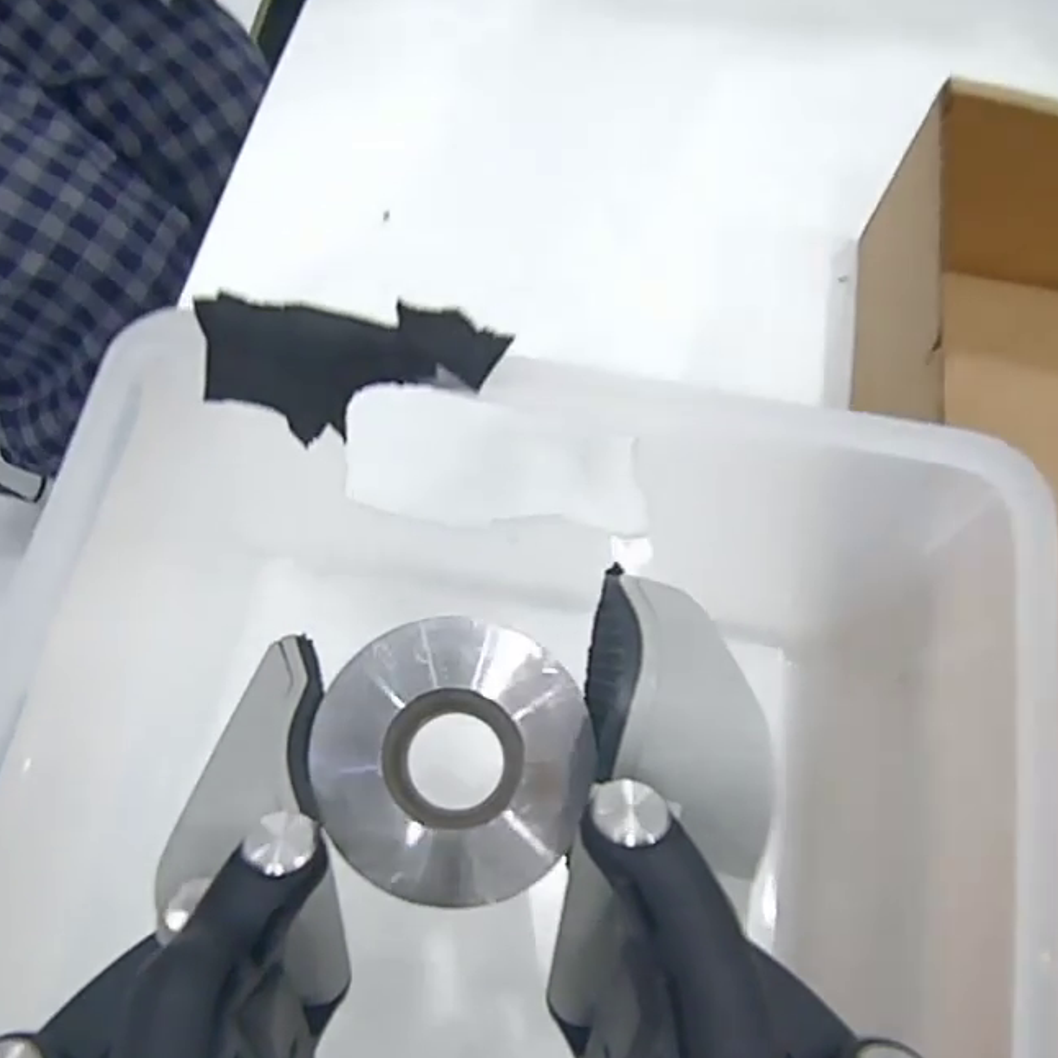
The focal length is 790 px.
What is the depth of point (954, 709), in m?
0.160
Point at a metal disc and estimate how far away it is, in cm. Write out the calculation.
Position in the image: (439, 855)
Opposite edges: (404, 898), (494, 626)
Size in pixels = √((494 − 404)² + (898 − 626)²) = 287 px
True size ≈ 4.0 cm
Depth = focal length × true size ÷ size in pixels = 790 × 4.0 ÷ 287 = 11.0 cm
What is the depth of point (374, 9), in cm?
35.0
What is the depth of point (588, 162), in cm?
31.7
